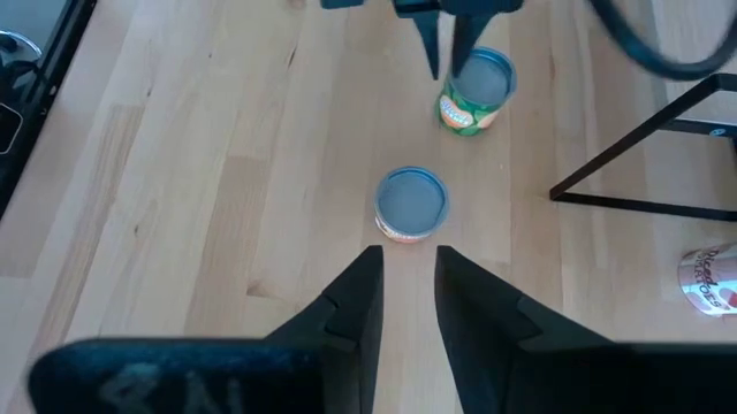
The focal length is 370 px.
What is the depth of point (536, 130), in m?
0.39
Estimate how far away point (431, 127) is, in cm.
38.5
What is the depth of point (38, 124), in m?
0.37
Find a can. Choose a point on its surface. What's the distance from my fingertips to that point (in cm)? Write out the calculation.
Where the fingertips would meet: at (400, 267), depth ≈ 10.9 cm
Can: at (477, 92), depth ≈ 33.3 cm
Forward = object depth - fingertip depth = 33.3 - 10.9 = 22.4 cm
Right of the fingertips ≈ 9.1 cm
Down from the fingertips ≈ -12.0 cm
Straight-line distance = sqrt(forward^2 + right^2 + down^2) = sqrt(22.4^2 + 9.1^2 + (-12.0)^2) = 27.0 cm
